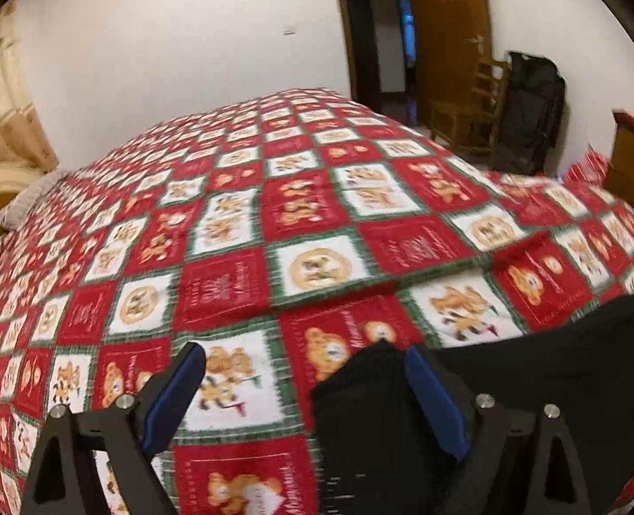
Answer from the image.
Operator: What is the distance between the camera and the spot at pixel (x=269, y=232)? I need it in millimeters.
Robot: 291mm.
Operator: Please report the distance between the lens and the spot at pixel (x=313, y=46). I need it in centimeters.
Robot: 169cm.
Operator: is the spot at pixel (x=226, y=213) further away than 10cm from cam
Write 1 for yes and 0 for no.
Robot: 1
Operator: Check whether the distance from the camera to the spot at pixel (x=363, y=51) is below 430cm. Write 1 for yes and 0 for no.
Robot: 1
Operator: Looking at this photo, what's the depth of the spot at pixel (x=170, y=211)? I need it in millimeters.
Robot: 368mm.
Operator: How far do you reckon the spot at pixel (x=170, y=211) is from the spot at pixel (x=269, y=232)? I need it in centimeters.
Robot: 20cm.
